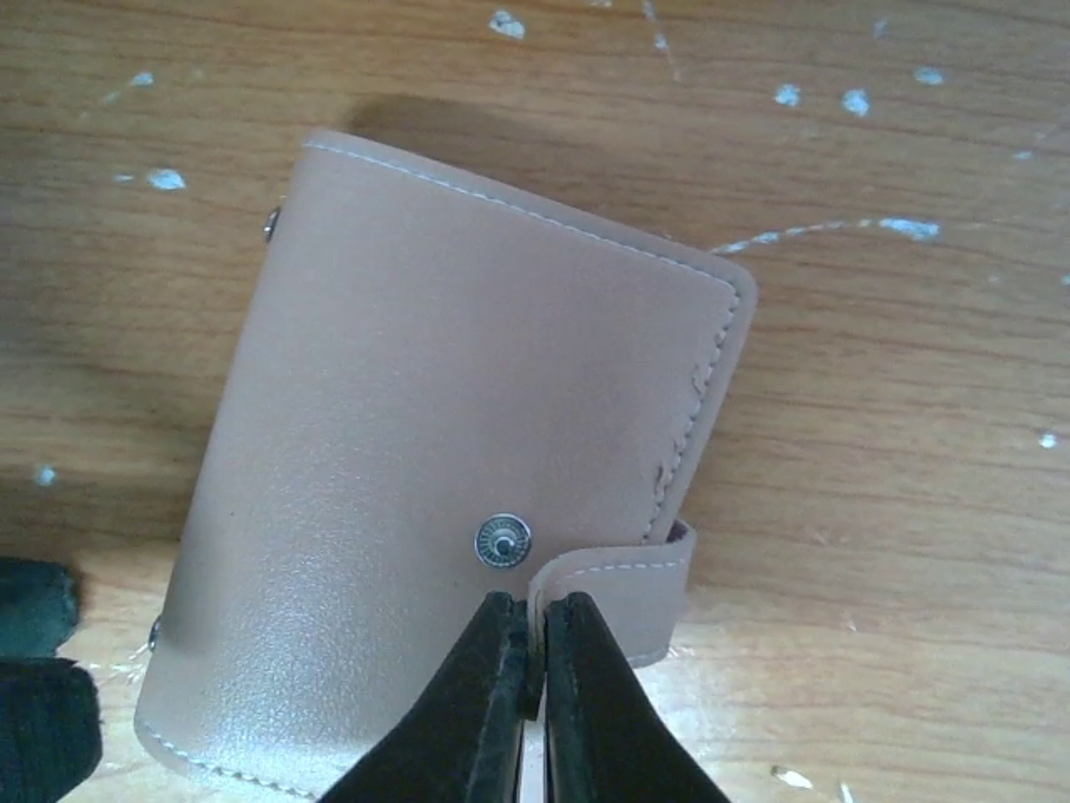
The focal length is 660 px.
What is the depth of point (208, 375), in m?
0.121
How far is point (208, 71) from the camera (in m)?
0.118
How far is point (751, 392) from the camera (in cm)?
12.1
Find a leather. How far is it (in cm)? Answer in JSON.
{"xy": [465, 350], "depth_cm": 9.9}
